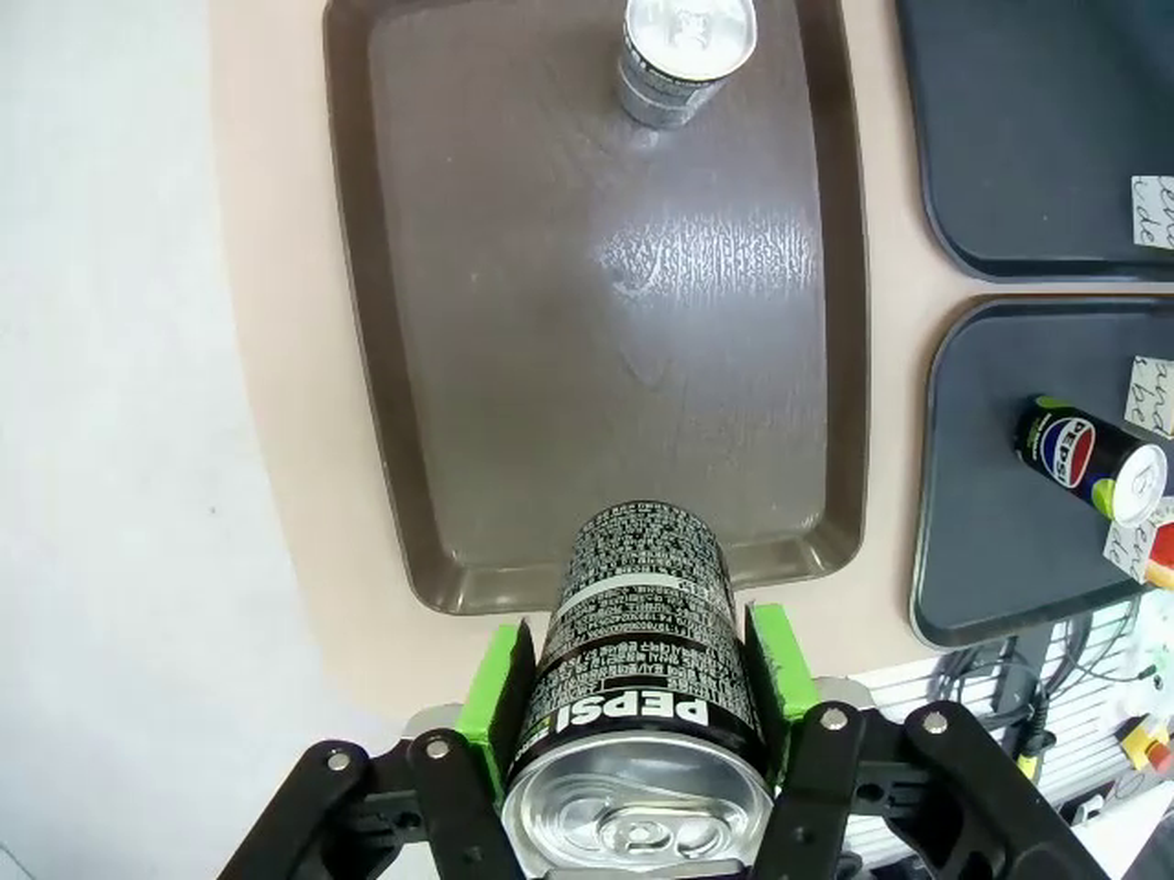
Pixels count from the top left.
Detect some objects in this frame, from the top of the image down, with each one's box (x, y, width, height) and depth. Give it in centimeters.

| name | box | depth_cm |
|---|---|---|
| brown tray | [325, 0, 543, 614] | 37.1 |
| silver can | [618, 0, 140, 128] | 22.4 |
| dark gray tray | [897, 0, 277, 279] | 33.2 |
| dark gray tray | [912, 297, 262, 352] | 43.5 |
| white patterned card | [1124, 358, 50, 80] | 36.9 |
| white patterned card | [1102, 497, 72, 86] | 40.8 |

